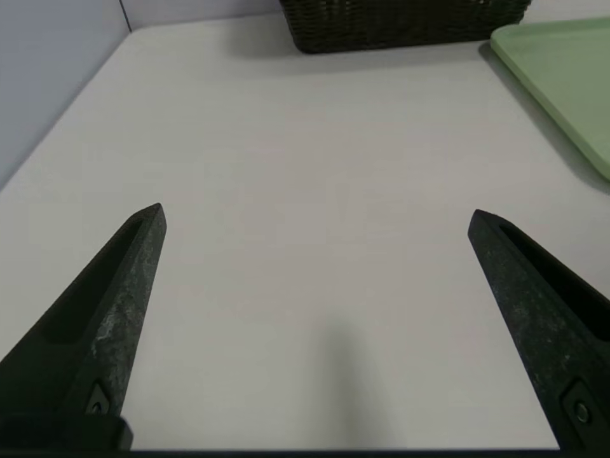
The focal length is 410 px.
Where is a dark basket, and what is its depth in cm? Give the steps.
Pixel: (334, 26)
Edge pixels: (289, 26), (499, 26)
Size in pixels = 499 - 289 = 210 px
Physical size: about 21.5 cm
Depth = focal length * physical size / size in pixels = 410 * 21.5 / 210 = 42.0 cm
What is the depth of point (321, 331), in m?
0.202
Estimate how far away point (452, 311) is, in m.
0.202
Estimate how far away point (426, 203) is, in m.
0.261
